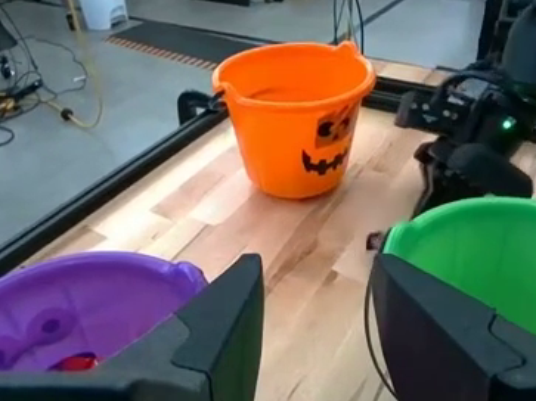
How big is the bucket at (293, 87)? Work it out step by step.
Physical span: about 17.7 cm
Edges: (280, 45), (334, 185)
Span in the image = sqrt((334 - 280)^2 + (185 - 45)^2) = 150 px
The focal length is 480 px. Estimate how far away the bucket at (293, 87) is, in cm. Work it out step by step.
Depth = focal length * physical span / span in the image = 480 * 17.7 / 150 = 56.6 cm
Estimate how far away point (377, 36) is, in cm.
342.4
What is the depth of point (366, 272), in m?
0.442
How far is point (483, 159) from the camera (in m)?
0.355
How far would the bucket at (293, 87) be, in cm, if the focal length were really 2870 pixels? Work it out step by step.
Depth = focal length * physical span / span in the image = 2870 * 17.7 / 150 = 338.7 cm
